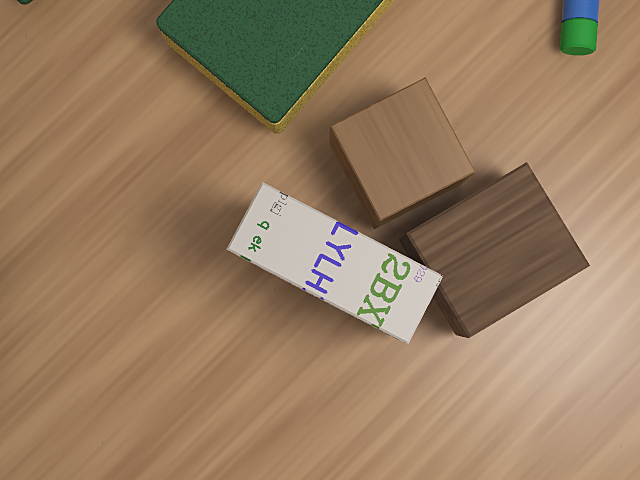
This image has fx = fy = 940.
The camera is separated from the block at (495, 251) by 38.7 centimetres.
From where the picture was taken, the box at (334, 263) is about 34.3 centimetres away.
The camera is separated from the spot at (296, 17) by 40.4 centimetres.
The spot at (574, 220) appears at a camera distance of 42.9 centimetres.
